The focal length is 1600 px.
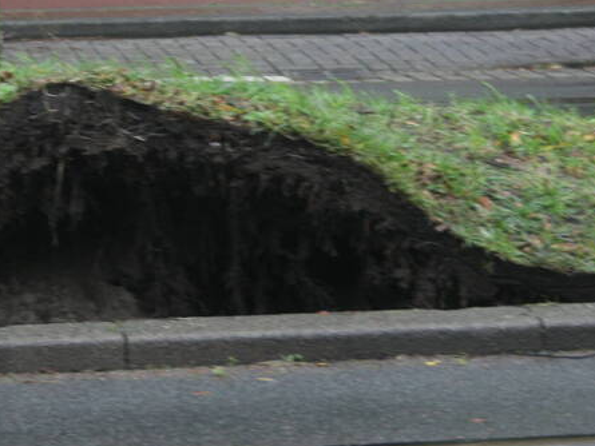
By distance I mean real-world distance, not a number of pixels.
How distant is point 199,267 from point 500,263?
1.18 meters

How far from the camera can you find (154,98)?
20.2ft

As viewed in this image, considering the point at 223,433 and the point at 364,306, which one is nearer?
the point at 223,433

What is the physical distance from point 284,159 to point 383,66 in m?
5.78

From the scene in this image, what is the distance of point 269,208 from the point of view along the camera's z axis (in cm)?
623

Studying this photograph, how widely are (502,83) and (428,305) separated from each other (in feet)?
17.5

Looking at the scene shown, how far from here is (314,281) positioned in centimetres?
641

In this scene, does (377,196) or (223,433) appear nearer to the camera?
(223,433)

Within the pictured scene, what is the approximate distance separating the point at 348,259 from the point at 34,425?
1.77m

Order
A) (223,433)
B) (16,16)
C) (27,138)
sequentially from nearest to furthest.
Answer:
(223,433), (27,138), (16,16)

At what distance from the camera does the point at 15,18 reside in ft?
42.0

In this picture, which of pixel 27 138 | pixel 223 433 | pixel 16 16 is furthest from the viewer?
pixel 16 16

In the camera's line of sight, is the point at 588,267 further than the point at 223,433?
Yes

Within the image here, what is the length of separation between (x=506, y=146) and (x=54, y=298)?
2.12 meters

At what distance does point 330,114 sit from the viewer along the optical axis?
254 inches

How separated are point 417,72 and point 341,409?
6.58 metres

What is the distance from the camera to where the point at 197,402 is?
17.2 ft

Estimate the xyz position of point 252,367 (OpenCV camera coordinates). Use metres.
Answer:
(-0.16, 0.50, 5.55)

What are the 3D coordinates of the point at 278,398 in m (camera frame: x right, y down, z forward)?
(-0.06, 0.57, 5.27)

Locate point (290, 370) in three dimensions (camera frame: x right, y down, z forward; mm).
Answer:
(-25, 507, 5538)

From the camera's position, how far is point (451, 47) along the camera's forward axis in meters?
12.6

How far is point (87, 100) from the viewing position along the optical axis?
606 centimetres

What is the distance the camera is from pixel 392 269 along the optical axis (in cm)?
617
